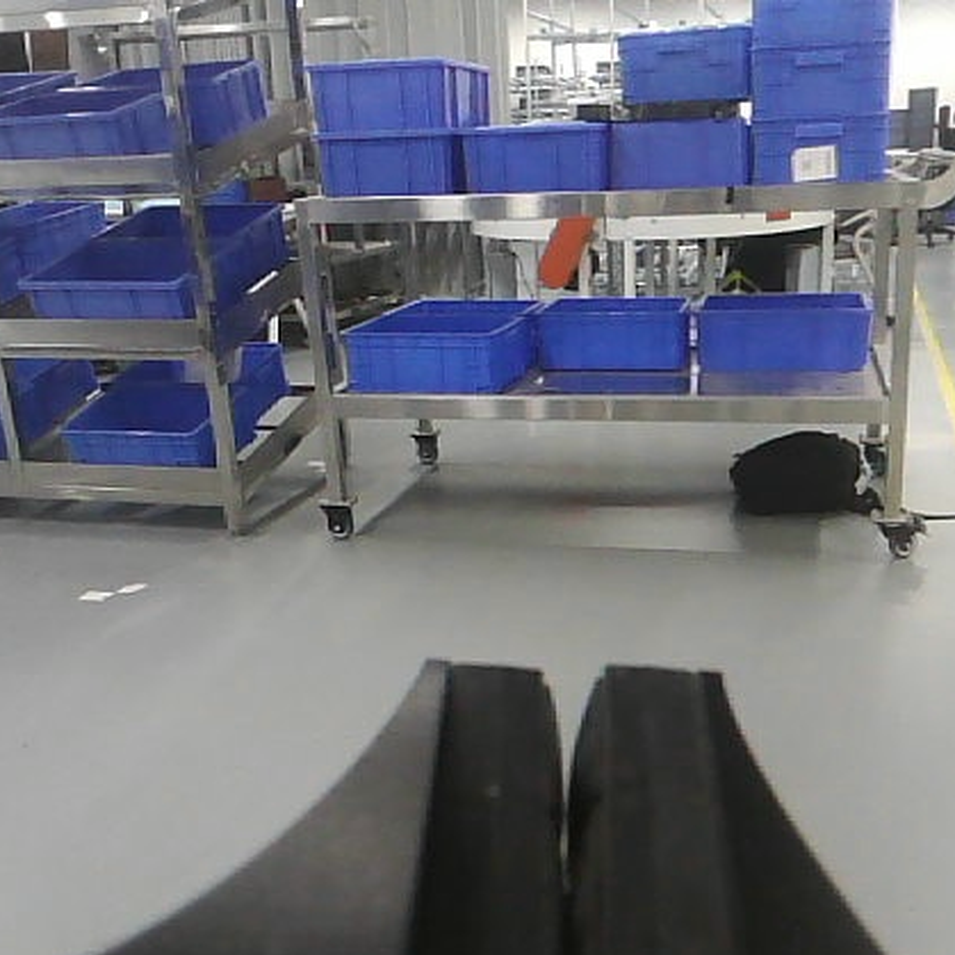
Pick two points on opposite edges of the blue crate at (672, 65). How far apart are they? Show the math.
Physical span ≈ 28.3 cm
Edges: (623, 67), (749, 62)
Apparent span = √((749 − 623)² + (67 − 62)²) = 126 px
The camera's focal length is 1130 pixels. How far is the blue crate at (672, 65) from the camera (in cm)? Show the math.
Depth = focal length × physical span ÷ apparent span = 1130 × 28.3 ÷ 126 = 253.8 cm
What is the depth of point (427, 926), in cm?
7.6
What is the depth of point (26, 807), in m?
1.757
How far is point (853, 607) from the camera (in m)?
2.328
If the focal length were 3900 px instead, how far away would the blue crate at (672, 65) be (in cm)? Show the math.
Depth = focal length × physical span ÷ apparent span = 3900 × 28.3 ÷ 126 = 876.0 cm
